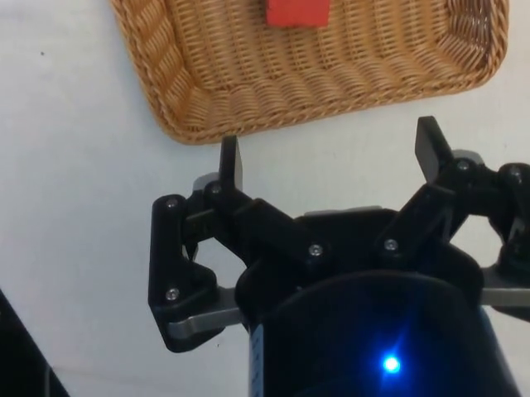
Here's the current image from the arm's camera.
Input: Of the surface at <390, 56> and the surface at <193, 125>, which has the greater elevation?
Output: the surface at <193, 125>
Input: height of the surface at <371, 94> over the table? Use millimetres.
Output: 62 millimetres
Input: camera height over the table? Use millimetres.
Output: 477 millimetres
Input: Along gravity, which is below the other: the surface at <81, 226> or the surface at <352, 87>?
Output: the surface at <81, 226>
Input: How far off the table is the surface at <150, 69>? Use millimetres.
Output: 64 millimetres
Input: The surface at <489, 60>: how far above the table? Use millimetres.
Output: 67 millimetres
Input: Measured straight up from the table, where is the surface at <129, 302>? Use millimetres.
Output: 0 millimetres
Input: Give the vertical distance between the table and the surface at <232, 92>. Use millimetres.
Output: 20 millimetres
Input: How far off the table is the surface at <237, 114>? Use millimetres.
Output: 53 millimetres
